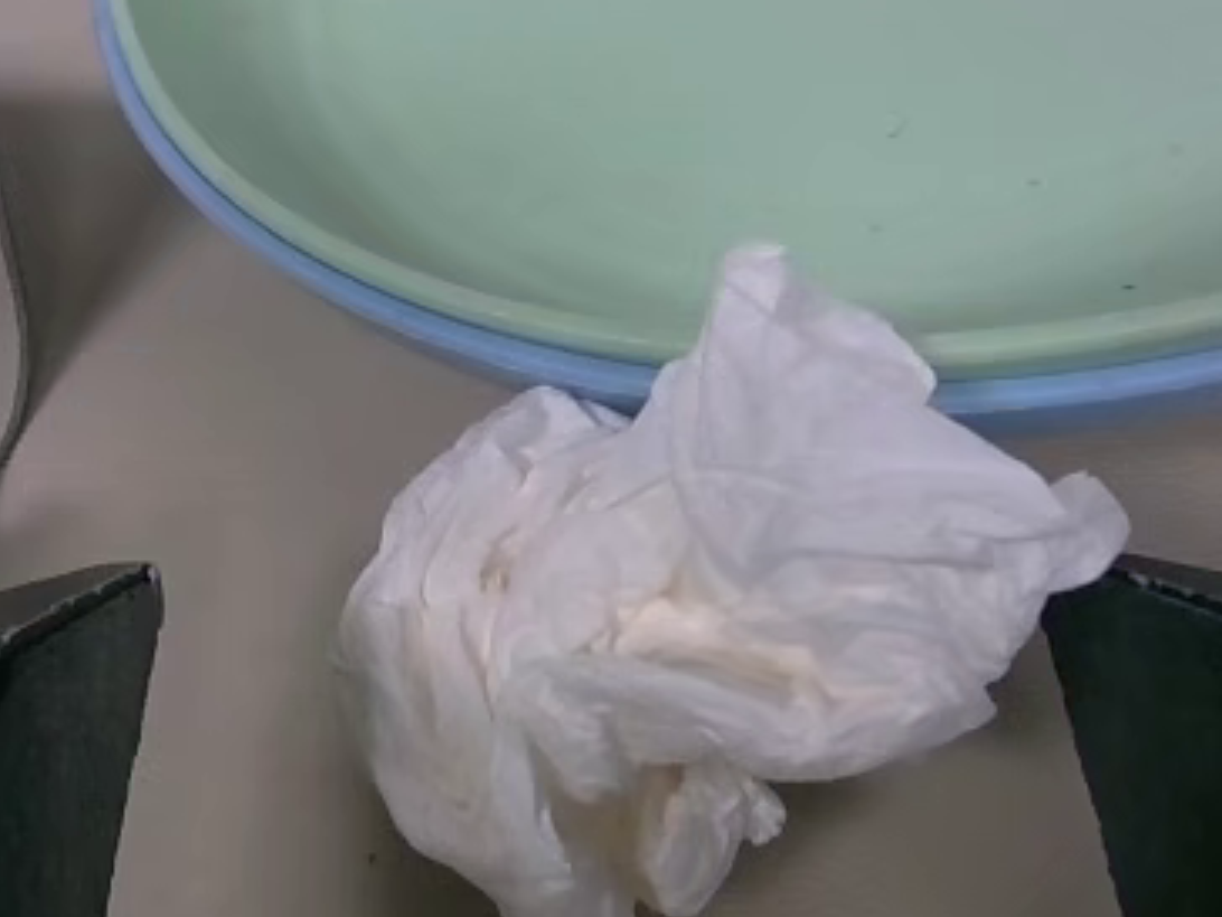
how wide is the crumpled white tissue, more than 70 mm? No
How long is the crumpled white tissue physically? I need it in mm. 51
When you look at this photo, can you tell me which of the two, the light blue plate or the crumpled white tissue, is positioned farther away from the camera that took it? light blue plate
